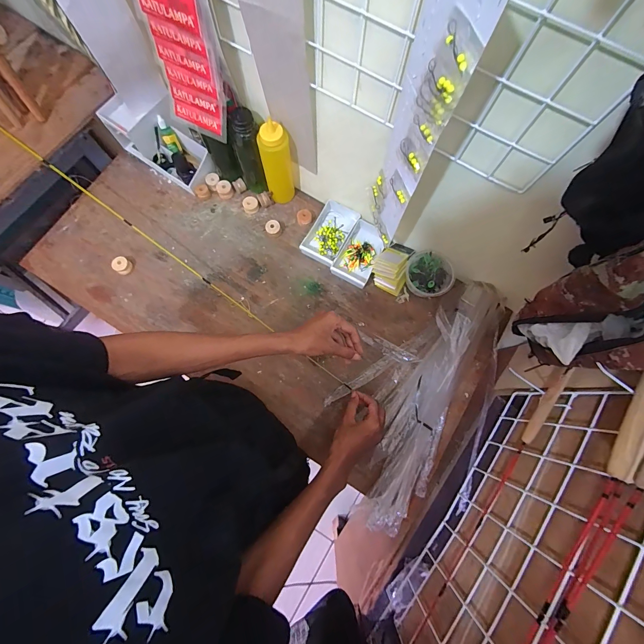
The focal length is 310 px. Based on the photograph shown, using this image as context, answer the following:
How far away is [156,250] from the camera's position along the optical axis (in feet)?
2.297

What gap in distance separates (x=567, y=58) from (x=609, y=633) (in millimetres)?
529

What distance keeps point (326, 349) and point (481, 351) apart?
35.9cm

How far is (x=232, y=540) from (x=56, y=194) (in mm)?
1255

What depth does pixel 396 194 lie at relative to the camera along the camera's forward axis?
0.483 metres

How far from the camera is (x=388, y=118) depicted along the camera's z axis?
447mm

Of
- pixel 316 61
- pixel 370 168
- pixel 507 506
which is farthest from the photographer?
pixel 370 168

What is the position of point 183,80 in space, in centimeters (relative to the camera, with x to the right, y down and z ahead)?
(-23.0, -40.2, 52.0)

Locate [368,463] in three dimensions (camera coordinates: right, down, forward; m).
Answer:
(0.089, 0.275, 0.607)

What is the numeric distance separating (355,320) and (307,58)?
444mm

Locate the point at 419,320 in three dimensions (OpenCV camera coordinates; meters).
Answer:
(0.210, -0.004, 0.670)

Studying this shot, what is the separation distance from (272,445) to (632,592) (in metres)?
0.404

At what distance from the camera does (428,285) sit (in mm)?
637

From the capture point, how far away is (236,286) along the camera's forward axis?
689 millimetres

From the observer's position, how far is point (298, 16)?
0.387m

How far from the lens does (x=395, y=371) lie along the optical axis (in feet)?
2.118

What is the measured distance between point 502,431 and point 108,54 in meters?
1.018

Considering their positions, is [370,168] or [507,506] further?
[370,168]

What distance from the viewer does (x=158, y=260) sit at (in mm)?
697

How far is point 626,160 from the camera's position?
27.1cm

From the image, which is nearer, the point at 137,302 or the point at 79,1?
the point at 79,1

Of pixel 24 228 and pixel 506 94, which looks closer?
pixel 506 94

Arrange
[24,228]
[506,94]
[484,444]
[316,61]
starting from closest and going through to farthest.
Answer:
[506,94] < [316,61] < [484,444] < [24,228]
